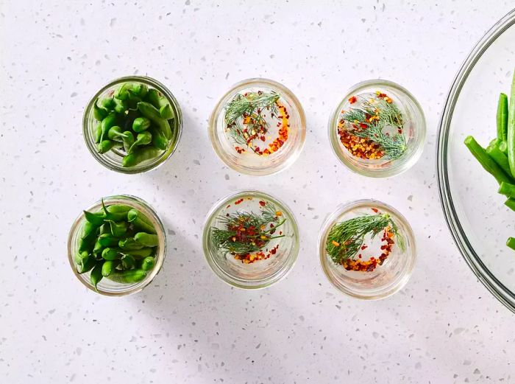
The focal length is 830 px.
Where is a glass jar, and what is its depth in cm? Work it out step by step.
Location: (106, 282)
Endpoints: (95, 291), (142, 200)
Size in the image = √((142 − 95)² + (291 − 200)²) = 102 px
Actual size ≈ 8.2 cm
Distance = focal length × actual size / size in the image = 830 × 8.2 / 102 = 66.7 cm
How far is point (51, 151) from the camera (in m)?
0.695
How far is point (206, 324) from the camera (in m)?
0.692
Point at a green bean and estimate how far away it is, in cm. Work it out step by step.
Location: (486, 161)
Endpoints: (466, 138), (507, 182)
Size in the image = √((507 − 466)² + (182 − 138)²) = 60 px
Actual size ≈ 4.7 cm
Distance = focal length × actual size / size in the image = 830 × 4.7 / 60 = 65.0 cm
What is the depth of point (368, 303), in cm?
68.5
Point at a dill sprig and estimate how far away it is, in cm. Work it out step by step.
Location: (356, 234)
Endpoints: (326, 247), (393, 222)
Size in the image = √((393 − 326)² + (247 − 222)²) = 72 px
Actual size ≈ 5.9 cm
Distance = focal length × actual size / size in the image = 830 × 5.9 / 72 = 68.0 cm
